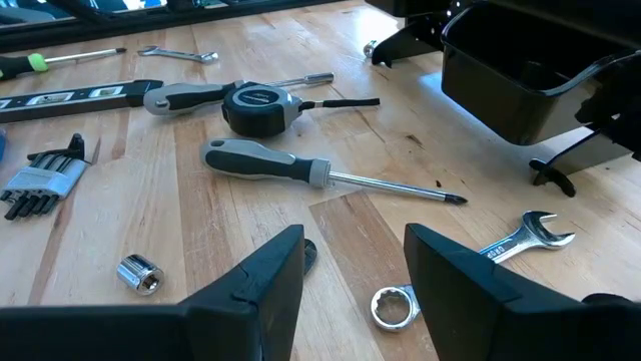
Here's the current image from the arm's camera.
> How far does the hand need to go straight ahead to be even with the wrench @ (531, 237) in inches?
3.1 inches
> What vertical offset, in the gripper frame, lies between the wrench @ (531, 237) and the gripper's approach axis in inches?
1.8 inches down
> Side offset from my fingertips to the grey-handled screwdriver @ (238, 158) in inches?
3.0 inches left
> Estimate depth: the grey-handled screwdriver @ (238, 158). (in inches)
9.5 inches
> Looking down from my wrist, is the wrench @ (531, 237) off to my left?
no
